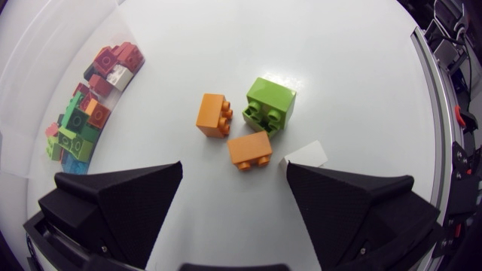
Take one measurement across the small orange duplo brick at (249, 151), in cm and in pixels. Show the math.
Real size ≈ 3.1 cm
Edge pixels: (230, 157), (269, 146)
Size in pixels = sqrt((269 - 230)^2 + (157 - 146)^2) = 41 px
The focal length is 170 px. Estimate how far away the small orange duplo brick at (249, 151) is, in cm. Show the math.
Distance = focal length * real size / size in pixels = 170 * 3.1 / 41 = 12.9 cm
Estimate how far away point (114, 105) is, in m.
0.205
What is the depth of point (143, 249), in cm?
5.1
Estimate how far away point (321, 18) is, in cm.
21.7
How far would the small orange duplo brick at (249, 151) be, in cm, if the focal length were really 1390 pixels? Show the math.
Distance = focal length * real size / size in pixels = 1390 * 3.1 / 41 = 105.1 cm
